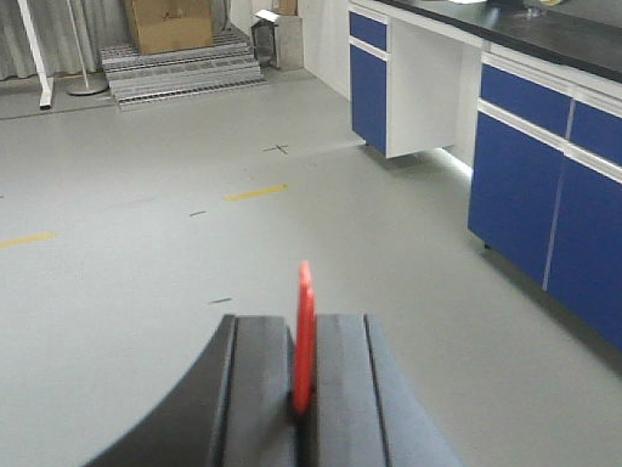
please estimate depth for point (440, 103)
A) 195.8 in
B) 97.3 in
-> B
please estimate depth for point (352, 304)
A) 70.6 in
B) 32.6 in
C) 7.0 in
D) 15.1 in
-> A
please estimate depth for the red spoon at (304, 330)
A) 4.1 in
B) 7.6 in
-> A
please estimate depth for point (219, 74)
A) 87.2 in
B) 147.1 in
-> B
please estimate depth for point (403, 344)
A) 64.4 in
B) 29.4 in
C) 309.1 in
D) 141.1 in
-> A
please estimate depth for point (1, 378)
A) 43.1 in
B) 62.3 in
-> B
